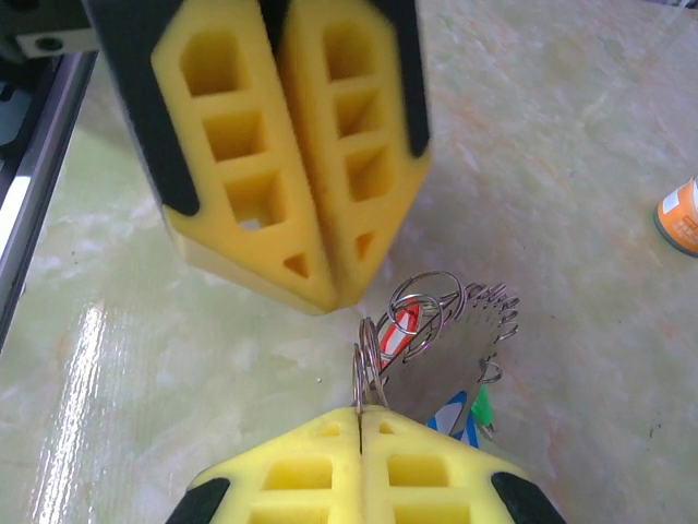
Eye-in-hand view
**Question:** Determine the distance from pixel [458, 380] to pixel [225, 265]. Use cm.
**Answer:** 8.3 cm

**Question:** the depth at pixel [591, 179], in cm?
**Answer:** 33.6 cm

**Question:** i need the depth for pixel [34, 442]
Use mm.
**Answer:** 178 mm

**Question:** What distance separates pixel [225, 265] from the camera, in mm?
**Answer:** 81 mm

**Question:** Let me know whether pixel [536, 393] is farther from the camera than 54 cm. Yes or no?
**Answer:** No

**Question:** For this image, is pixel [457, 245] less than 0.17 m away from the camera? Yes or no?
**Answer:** No

